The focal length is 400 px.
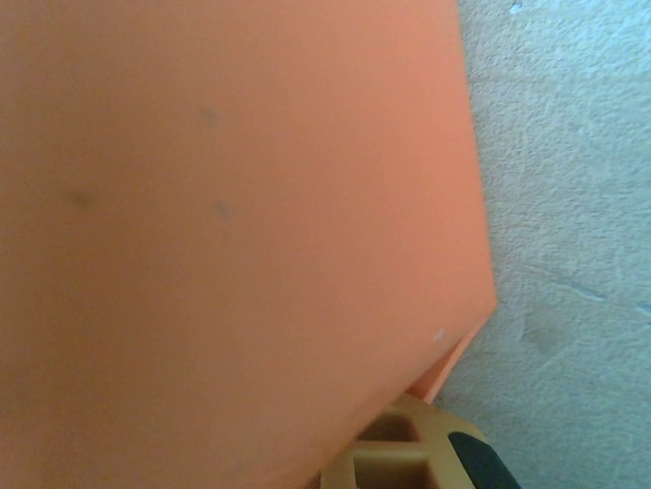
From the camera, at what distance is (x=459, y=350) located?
7.1 centimetres

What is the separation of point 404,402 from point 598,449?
0.099ft

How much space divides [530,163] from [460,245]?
1.7cm

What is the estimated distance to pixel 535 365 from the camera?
66 millimetres

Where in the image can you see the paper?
(225, 225)

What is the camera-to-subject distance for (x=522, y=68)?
61mm

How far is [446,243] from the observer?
67 millimetres

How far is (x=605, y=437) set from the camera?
0.061 meters

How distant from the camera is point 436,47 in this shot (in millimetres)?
64

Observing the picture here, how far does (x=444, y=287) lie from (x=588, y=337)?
0.88 inches

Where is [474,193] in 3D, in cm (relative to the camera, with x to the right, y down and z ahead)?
(2.6, -0.8, 6.8)

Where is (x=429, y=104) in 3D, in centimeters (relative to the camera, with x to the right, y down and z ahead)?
(1.7, -2.3, 6.5)

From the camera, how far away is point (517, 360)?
6.8 centimetres

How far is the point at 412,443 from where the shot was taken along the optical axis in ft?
0.201

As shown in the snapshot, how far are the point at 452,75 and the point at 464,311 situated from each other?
40 mm
